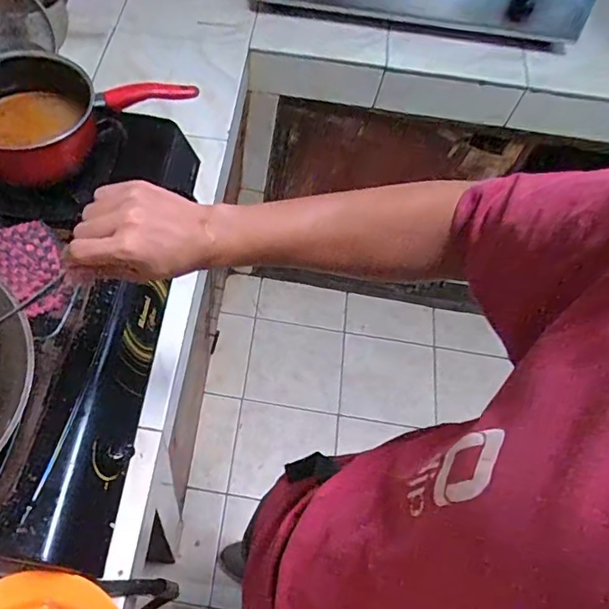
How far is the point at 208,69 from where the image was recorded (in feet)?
3.748

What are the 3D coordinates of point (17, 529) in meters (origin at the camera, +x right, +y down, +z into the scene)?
(-0.306, 0.240, 0.480)

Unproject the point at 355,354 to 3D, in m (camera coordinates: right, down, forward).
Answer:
(0.145, 0.174, 1.728)

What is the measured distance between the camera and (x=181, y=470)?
3.862 ft

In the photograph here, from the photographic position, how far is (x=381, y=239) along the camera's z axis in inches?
18.79

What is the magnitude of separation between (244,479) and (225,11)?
1.145 m

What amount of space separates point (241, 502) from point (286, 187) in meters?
0.889

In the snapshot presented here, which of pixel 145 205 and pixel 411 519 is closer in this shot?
pixel 411 519

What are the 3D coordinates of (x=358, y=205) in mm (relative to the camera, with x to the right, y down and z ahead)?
(40, -82, 485)

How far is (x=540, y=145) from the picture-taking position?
1387 mm

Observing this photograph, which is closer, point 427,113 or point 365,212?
point 365,212

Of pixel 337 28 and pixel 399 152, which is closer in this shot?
pixel 337 28

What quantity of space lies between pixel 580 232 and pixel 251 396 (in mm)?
1299

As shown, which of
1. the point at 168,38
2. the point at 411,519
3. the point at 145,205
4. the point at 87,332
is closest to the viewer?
the point at 411,519

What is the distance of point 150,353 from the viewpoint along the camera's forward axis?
69.6 cm

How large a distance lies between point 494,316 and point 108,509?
463mm

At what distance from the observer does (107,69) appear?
1.169 metres

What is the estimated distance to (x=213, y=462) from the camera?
1.416 meters

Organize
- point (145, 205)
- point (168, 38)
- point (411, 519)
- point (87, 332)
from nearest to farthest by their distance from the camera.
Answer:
point (411, 519)
point (145, 205)
point (87, 332)
point (168, 38)

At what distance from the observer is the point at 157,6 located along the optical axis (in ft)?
3.872

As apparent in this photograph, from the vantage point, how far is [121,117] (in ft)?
2.637

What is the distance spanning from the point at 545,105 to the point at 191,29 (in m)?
0.783

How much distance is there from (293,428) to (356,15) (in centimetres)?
103.3
